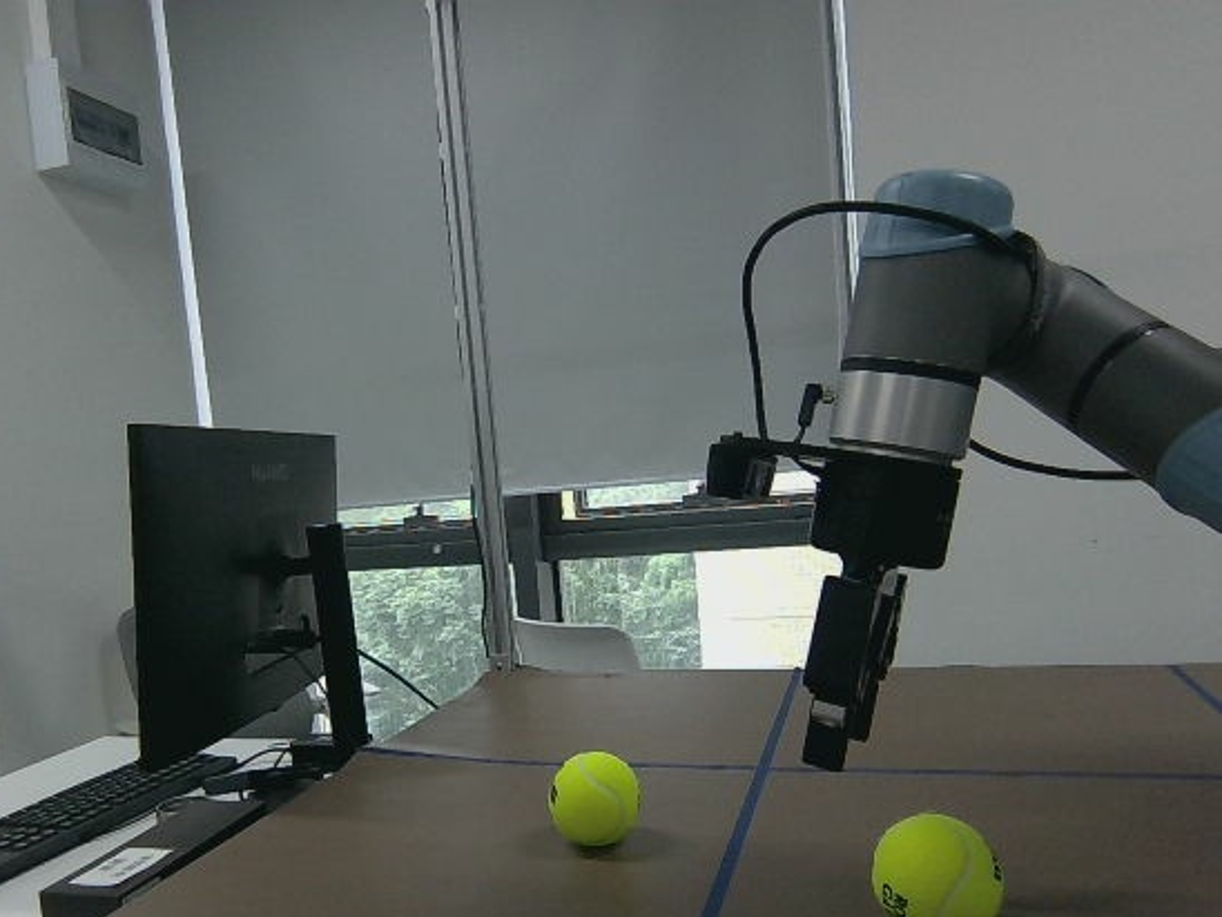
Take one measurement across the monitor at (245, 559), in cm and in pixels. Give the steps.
Actual size ~ 30.9 cm
Endpoints: (241, 432), (252, 719)
Size in pixels = sqrt((252 - 241)**2 + (719 - 432)**2) = 287 px
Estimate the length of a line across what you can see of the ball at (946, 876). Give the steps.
Actual size ~ 6.7 cm
Endpoints: (873, 876), (1002, 876)
Size in pixels = 1002 - 873 = 129 px
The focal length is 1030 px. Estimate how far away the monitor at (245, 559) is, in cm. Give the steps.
Depth = focal length * actual size / size in pixels = 1030 * 30.9 / 287 = 110.9 cm
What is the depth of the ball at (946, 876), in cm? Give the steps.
Depth = focal length * actual size / size in pixels = 1030 * 6.7 / 129 = 53.5 cm
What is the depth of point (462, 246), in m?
1.321
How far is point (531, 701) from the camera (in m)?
1.196
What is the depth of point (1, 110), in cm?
221.1
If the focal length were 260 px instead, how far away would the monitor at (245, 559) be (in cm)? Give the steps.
Depth = focal length * actual size / size in pixels = 260 * 30.9 / 287 = 28.0 cm
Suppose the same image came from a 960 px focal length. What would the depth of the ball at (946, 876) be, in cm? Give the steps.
Depth = focal length * actual size / size in pixels = 960 * 6.7 / 129 = 49.9 cm
